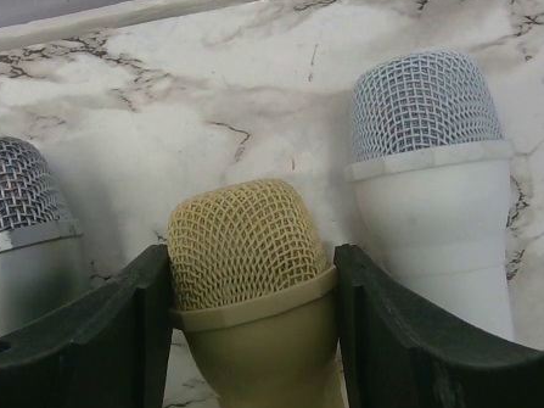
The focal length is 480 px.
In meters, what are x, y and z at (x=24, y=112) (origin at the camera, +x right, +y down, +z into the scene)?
(-0.088, -0.033, 0.170)

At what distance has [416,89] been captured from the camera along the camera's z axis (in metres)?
0.129

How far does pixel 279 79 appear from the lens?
17.3 cm

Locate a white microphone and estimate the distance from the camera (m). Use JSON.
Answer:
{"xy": [426, 143], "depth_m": 0.127}

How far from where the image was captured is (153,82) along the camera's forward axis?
0.564 feet

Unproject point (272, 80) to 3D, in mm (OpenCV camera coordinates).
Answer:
(0, -45, 173)

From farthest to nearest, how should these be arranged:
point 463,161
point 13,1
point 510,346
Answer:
point 13,1 → point 463,161 → point 510,346

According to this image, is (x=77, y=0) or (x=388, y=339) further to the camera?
(x=77, y=0)

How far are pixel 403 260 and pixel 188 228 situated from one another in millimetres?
60

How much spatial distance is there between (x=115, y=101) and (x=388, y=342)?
0.430 ft

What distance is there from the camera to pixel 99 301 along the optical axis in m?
0.098

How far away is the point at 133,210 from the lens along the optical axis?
0.168 meters

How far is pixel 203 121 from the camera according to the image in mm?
171

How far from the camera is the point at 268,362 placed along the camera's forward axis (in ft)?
0.390

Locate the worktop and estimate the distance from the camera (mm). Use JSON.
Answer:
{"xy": [250, 70], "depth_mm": 173}

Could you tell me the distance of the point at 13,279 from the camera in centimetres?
12.7

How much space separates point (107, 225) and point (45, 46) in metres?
0.069

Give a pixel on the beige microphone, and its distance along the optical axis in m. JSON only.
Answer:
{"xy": [246, 235], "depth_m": 0.122}

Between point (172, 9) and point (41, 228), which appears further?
point (172, 9)

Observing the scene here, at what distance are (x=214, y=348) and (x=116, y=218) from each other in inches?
2.73
